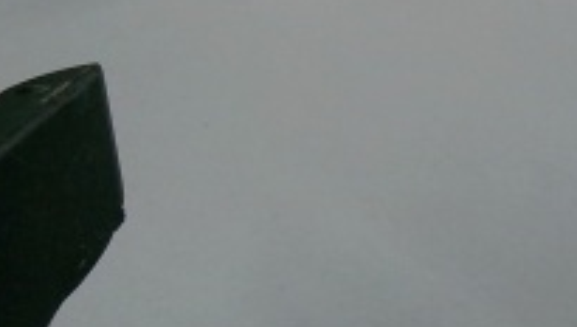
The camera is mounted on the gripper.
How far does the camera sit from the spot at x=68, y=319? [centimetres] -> It's 17.4 centimetres away.
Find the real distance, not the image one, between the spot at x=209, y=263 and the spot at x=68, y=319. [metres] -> Somewhere around 0.038 metres.
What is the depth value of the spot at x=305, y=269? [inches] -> It's roughly 6.9 inches from the lens.
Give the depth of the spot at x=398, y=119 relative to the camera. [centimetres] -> The camera is 21.6 centimetres from the spot at x=398, y=119.
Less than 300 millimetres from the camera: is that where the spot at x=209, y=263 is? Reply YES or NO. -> YES.
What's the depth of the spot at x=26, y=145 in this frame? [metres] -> Approximately 0.072 metres.
